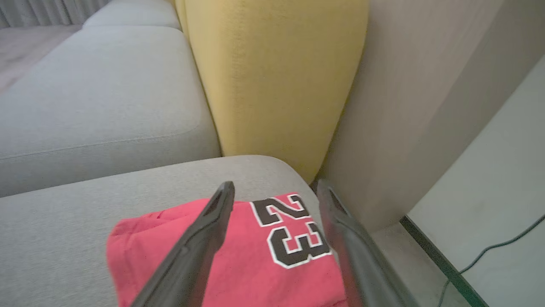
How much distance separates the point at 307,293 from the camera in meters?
0.20

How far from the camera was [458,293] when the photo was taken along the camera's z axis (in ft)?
1.97

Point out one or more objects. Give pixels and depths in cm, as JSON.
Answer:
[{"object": "floor", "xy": [419, 271], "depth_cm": 63.0}, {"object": "jersey", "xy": [255, 264], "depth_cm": 20.3}, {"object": "pale wall panel", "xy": [405, 98], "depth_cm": 39.1}]

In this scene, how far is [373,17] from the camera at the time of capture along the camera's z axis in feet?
1.33

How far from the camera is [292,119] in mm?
467

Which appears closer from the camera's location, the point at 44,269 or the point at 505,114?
the point at 44,269

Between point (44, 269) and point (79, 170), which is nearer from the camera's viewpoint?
point (44, 269)

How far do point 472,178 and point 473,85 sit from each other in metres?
0.30

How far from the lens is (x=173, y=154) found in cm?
49.2

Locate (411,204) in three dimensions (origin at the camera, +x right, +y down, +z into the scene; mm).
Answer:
(424, 106, 637)

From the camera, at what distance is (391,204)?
577 millimetres

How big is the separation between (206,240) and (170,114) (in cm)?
54.2

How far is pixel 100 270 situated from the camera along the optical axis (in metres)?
0.22

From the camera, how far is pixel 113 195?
1.009ft

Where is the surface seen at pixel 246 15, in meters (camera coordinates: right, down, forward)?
(-0.042, -0.252, 0.335)

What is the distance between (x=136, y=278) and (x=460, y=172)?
27.92 inches

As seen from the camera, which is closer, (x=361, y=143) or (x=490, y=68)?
(x=490, y=68)

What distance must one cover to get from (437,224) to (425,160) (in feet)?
0.91
